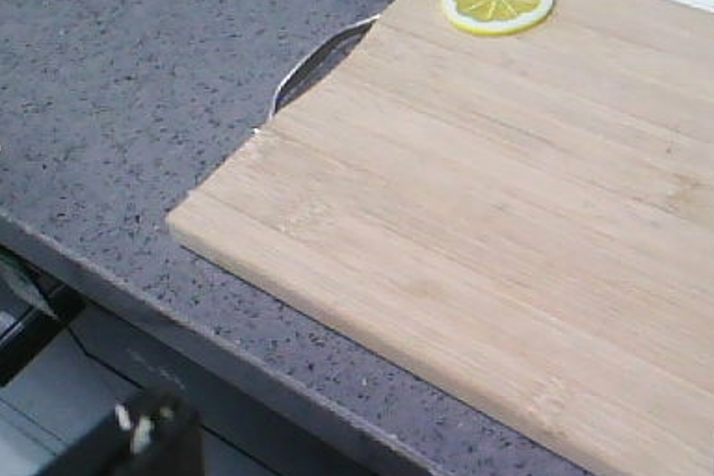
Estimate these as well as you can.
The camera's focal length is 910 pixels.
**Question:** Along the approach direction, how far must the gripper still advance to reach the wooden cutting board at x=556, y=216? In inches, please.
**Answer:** About 10.1 in.

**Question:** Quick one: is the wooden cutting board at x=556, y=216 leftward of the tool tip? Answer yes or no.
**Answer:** No.

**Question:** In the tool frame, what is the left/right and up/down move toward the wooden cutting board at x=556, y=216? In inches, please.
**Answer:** Right 1.8 in / down 2.8 in.

